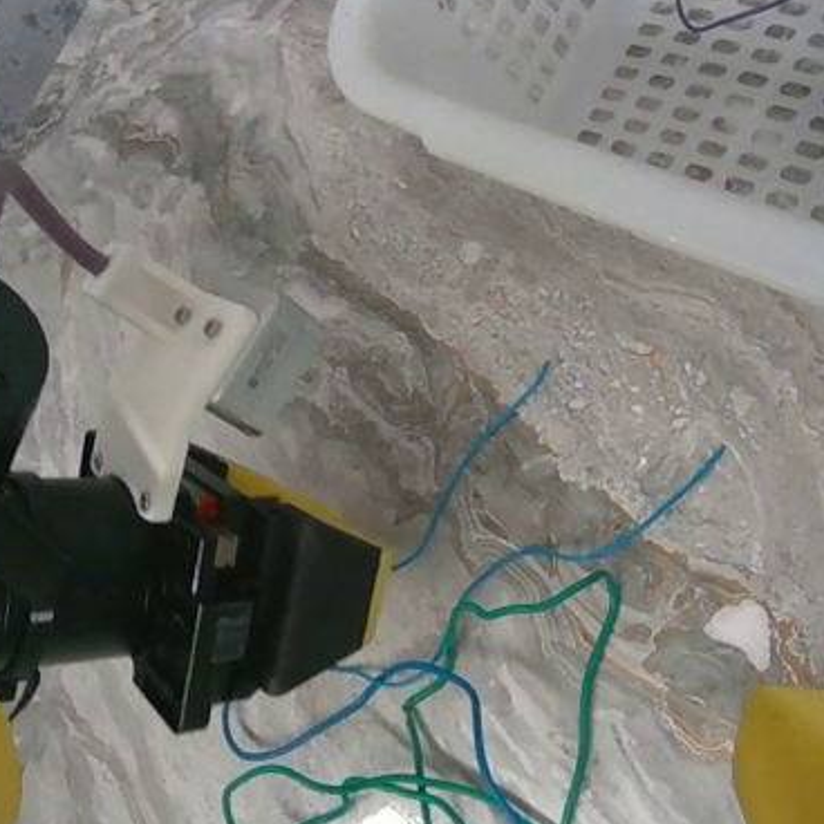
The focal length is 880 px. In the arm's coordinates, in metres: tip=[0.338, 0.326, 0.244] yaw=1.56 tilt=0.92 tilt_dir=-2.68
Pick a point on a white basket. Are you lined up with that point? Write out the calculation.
White basket: at (504, 23)
Going straight down, the gripper lands at: (740, 717)
Error right in the image ~ -0.035 m
Error up in the image ~ 0.241 m
Image right, in the arm's axes = (cos(yaw), sin(yaw)) = (cos(1.56), sin(1.56)) = (0.011, 1.000)
Image up, in the arm's axes = (-sin(yaw), cos(yaw)) = (-1.000, 0.011)
Move = error right * image right + error up * image up = -0.035 * (0.011, 1.000) + 0.241 * (-1.000, 0.011) = (-0.241, -0.032) m
Target = tip + move = (0.338, 0.326) + (-0.241, -0.032) = (0.097, 0.294) m
Distance to move = sqrt((-0.241)**2 + (-0.032)**2) = 0.243 m
Lined up (within 0.02 m)? 0.243 >= 0.02, so no
